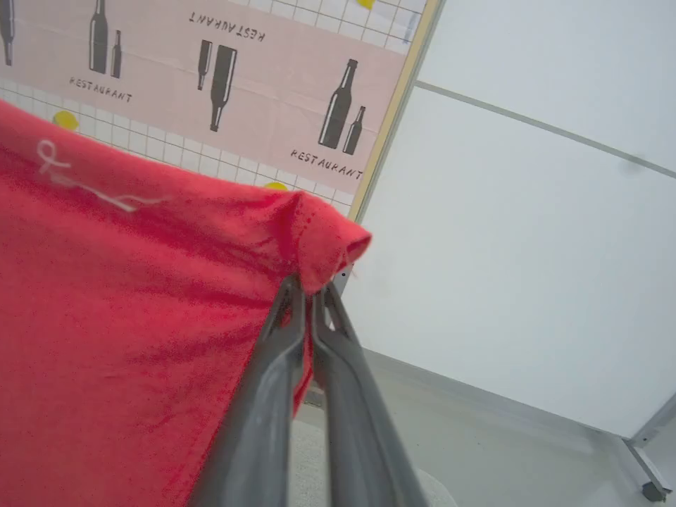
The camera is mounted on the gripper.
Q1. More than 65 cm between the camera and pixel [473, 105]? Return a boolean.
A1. True

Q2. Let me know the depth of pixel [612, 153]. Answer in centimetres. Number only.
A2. 89.8

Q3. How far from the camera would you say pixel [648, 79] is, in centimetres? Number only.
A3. 83.3

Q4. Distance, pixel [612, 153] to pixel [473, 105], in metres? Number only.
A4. 0.351

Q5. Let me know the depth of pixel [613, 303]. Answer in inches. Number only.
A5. 41.0

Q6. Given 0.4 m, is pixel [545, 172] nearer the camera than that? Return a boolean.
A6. False

